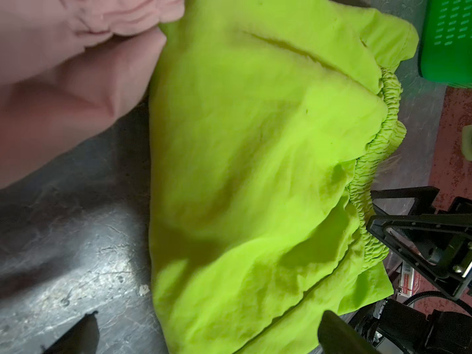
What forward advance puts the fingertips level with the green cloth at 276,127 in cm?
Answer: 5.6 cm
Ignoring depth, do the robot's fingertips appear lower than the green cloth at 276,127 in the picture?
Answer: yes
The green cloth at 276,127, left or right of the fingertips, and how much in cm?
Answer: right by 3.6 cm
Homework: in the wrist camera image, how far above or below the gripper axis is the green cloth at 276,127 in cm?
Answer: up by 6.6 cm
